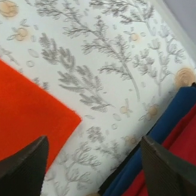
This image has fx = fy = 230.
Do we move right or left to line up with the blue t-shirt at (165, 124)? right
Tell me how much farther the gripper must advance to line up with the blue t-shirt at (165, 124). In centimeters, please. 7.6
